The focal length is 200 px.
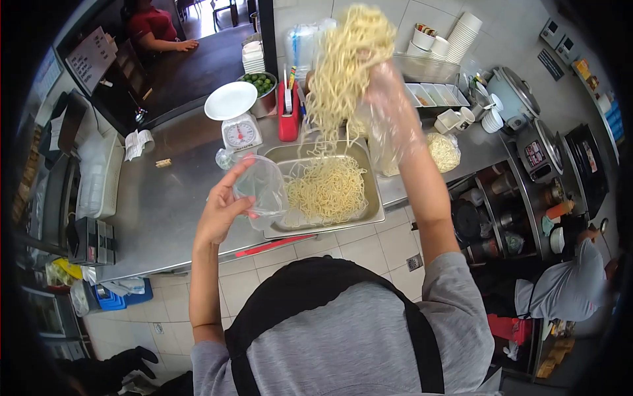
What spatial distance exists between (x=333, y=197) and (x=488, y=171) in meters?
1.214

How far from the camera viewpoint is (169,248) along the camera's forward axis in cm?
50.7

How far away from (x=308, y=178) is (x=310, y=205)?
81mm

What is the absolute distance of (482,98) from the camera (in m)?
0.731

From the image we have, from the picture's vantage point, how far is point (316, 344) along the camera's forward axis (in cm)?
16.9

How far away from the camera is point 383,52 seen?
17.0 cm

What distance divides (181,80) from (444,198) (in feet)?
3.478

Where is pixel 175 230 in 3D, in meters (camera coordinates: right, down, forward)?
(-0.471, 0.091, 0.521)

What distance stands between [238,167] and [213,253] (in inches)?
5.65

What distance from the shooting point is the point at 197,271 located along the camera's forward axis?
26.8 centimetres

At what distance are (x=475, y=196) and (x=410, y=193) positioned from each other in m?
1.317

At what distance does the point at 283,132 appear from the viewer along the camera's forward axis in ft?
1.916

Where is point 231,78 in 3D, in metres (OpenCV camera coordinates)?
(-0.370, -0.497, 0.645)

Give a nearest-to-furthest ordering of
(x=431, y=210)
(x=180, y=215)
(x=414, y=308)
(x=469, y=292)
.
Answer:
(x=469, y=292) → (x=414, y=308) → (x=431, y=210) → (x=180, y=215)

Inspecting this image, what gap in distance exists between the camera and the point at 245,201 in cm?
28.1

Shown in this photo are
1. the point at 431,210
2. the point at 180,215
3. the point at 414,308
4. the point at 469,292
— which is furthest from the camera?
the point at 180,215

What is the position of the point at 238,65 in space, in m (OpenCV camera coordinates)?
(-0.365, -0.587, 0.677)

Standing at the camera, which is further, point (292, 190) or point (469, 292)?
point (292, 190)

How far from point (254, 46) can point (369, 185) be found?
0.707m

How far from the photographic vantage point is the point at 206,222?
25.6cm

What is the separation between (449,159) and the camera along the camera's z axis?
607mm

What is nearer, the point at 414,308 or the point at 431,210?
the point at 414,308

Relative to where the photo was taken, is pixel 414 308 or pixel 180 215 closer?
pixel 414 308
